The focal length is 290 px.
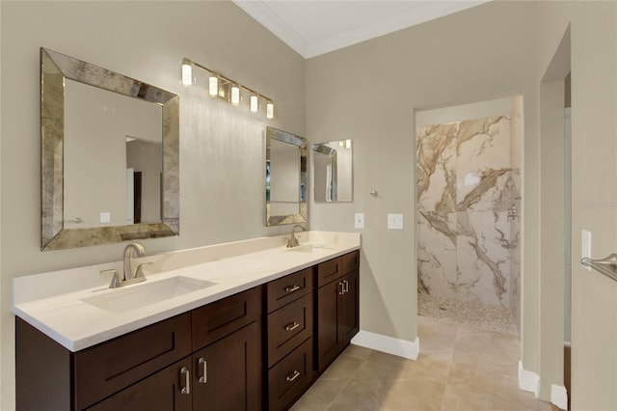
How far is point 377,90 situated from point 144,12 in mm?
1791

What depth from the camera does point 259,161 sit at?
2.36 metres

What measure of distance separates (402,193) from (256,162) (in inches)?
48.1

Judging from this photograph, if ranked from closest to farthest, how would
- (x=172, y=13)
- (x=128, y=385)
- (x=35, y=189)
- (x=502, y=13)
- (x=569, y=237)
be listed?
(x=128, y=385)
(x=35, y=189)
(x=172, y=13)
(x=502, y=13)
(x=569, y=237)

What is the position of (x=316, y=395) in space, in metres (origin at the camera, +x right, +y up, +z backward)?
(0.06, -1.27, -1.97)

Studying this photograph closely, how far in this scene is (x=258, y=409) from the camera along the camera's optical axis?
4.95ft

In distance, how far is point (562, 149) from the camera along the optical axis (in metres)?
1.85

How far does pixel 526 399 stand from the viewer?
1.90m

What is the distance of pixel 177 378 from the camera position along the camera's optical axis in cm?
112

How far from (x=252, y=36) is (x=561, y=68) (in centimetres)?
206

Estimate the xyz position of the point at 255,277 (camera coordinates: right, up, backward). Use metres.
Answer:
(-0.27, -0.37, -1.52)

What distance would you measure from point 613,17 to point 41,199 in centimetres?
204

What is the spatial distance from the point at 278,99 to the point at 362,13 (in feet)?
3.19

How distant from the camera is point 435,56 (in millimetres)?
2340

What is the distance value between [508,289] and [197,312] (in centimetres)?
380

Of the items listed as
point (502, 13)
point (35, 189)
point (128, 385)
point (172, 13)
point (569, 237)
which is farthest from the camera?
point (569, 237)

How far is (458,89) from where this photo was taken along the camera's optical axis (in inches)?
88.4

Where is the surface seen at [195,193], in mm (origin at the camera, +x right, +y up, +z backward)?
(-715, 76, -1848)

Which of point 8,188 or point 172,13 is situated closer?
point 8,188

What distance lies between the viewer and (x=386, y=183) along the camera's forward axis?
8.25ft

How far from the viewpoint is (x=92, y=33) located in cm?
138

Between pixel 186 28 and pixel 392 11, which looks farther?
pixel 392 11

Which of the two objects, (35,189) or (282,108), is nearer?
(35,189)
